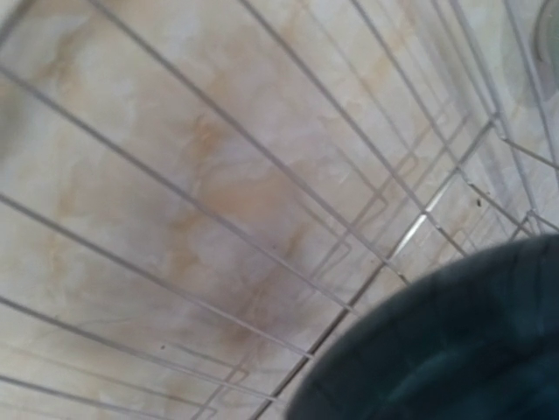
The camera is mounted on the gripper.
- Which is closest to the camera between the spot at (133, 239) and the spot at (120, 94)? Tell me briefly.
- The spot at (120, 94) is the nearer one.
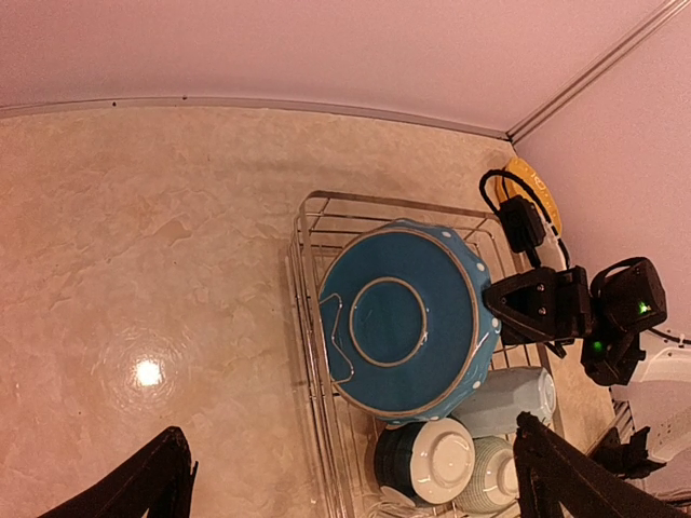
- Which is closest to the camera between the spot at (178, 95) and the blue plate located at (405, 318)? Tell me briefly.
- The blue plate located at (405, 318) is the nearer one.
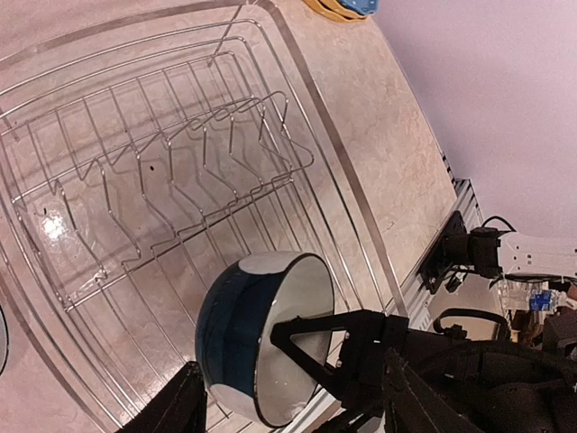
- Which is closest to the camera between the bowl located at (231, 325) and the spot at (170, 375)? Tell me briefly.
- The bowl located at (231, 325) is the nearer one.
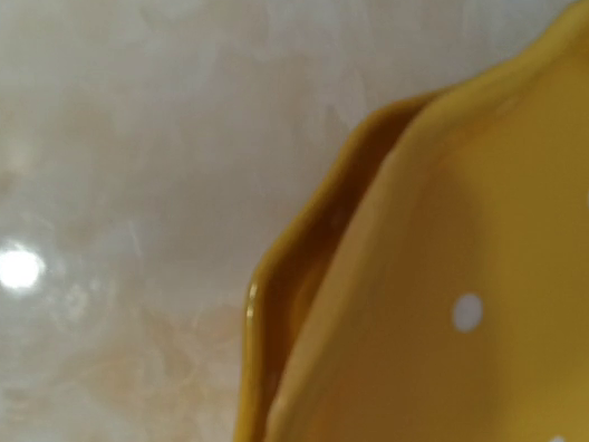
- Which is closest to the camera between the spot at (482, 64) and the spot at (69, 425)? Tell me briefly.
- The spot at (69, 425) is the nearer one.
